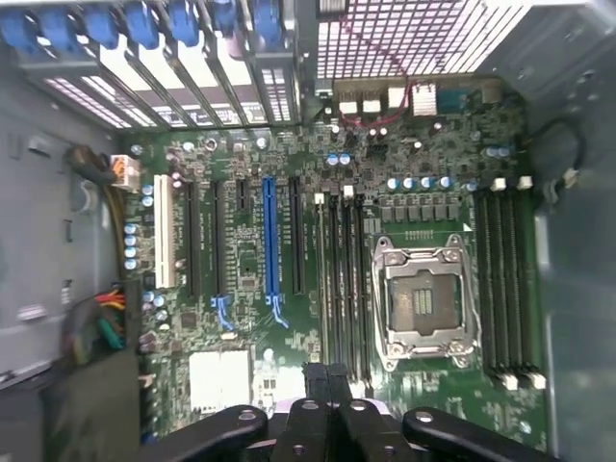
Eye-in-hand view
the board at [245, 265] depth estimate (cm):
30
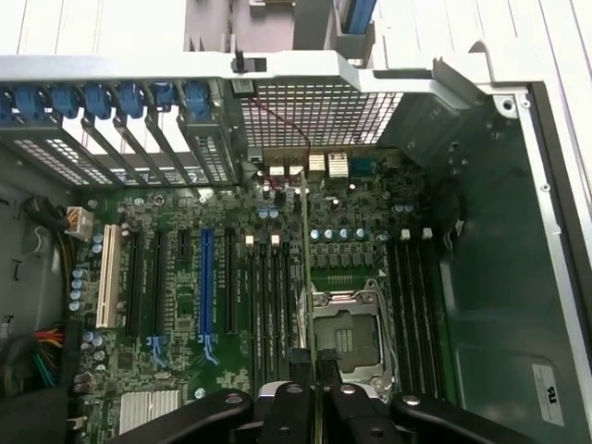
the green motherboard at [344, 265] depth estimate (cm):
32
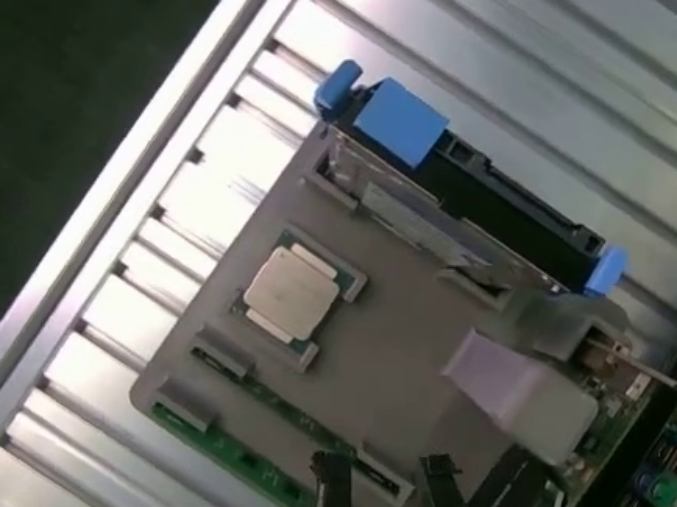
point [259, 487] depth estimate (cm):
34
